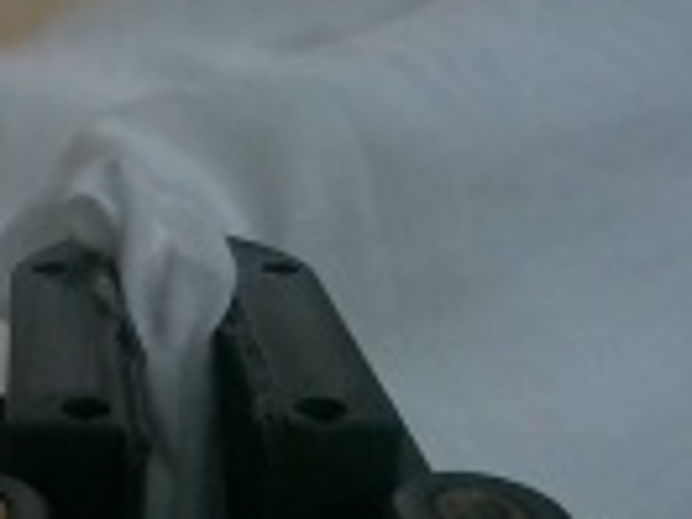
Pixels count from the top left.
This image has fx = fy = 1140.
Q: Estimate the camera's range to the spot at (39, 469). I need it in cm.
A: 7.7cm
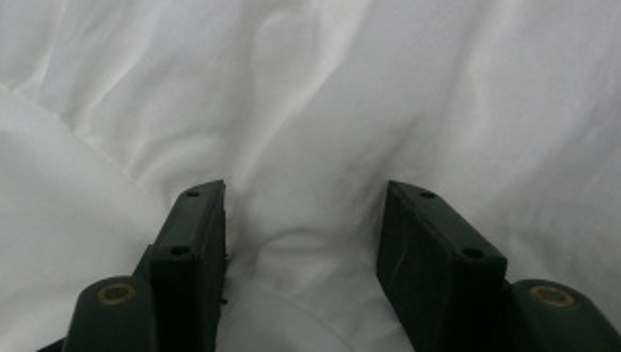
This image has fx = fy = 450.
Q: Estimate the camera's range to the spot at (522, 143). I need it in cm.
A: 10.6cm
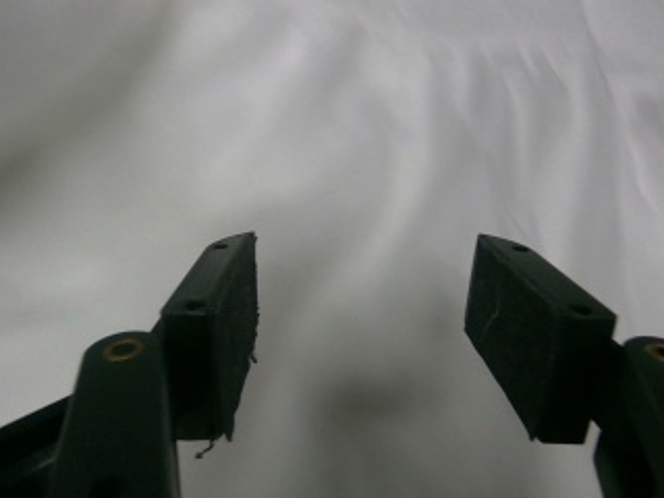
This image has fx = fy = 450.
Q: Estimate the camera's range to the spot at (67, 63). I need it in cm.
A: 19.7cm
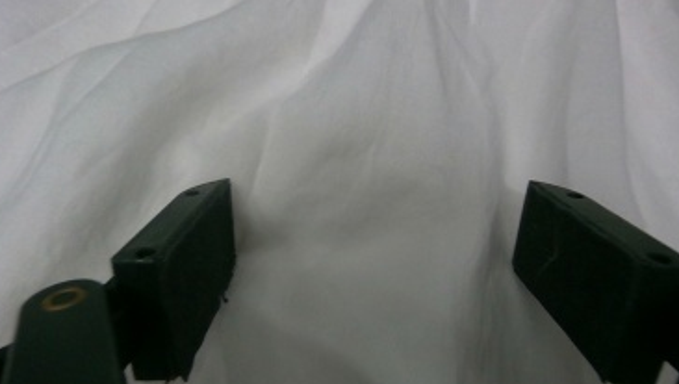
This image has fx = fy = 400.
Q: Estimate the camera's range to the spot at (657, 264). I need it in cm.
A: 6.5cm
